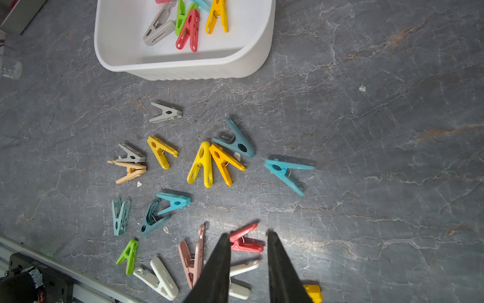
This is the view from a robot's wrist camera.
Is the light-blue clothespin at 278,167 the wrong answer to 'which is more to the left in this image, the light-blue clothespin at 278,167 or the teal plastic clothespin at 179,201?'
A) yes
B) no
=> A)
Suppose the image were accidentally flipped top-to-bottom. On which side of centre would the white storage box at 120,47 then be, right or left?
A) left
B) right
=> A)
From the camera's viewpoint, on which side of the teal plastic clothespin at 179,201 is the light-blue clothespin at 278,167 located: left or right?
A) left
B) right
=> B)
